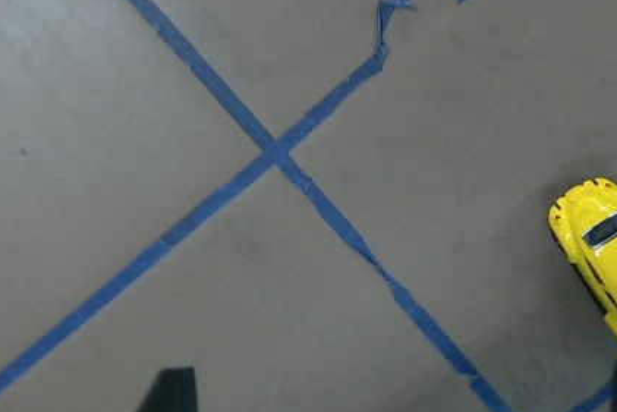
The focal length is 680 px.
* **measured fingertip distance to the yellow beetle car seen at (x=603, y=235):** 23.6cm
